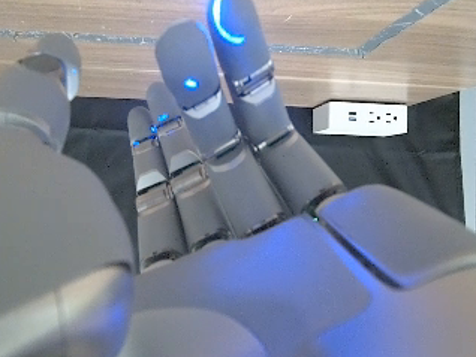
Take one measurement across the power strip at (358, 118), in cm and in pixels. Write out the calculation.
True span ≈ 15.1 cm
Endpoints: (313, 117), (405, 121)
Span in pixels = sqrt((405 - 313)^2 + (121 - 117)^2) = 92 px
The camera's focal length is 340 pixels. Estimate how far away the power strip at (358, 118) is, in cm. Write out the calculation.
Depth = focal length * true span / span in pixels = 340 * 15.1 / 92 = 55.8 cm
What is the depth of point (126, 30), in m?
0.317
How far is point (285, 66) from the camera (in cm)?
40.1
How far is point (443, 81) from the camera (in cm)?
44.2
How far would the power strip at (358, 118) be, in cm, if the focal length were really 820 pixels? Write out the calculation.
Depth = focal length * true span / span in pixels = 820 * 15.1 / 92 = 134.6 cm
